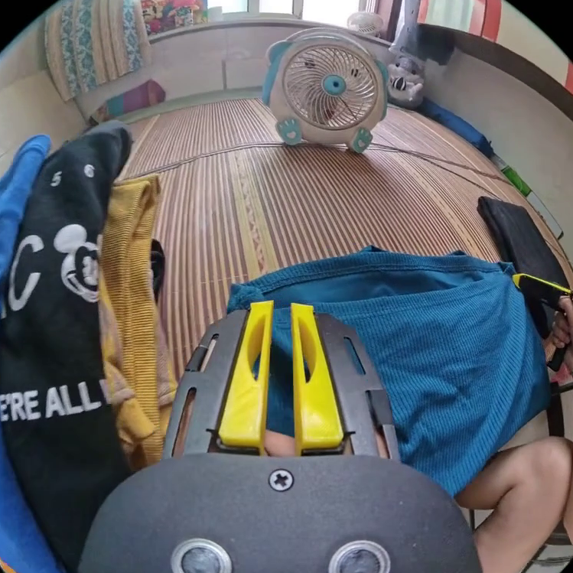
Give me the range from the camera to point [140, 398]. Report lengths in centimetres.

13.3 cm.

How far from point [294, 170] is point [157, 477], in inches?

20.9 in.

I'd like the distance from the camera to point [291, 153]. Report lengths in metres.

0.513 m.

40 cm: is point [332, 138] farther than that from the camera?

Yes.

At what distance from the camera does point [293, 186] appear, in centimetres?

42.5 cm.

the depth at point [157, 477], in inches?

1.4 in.

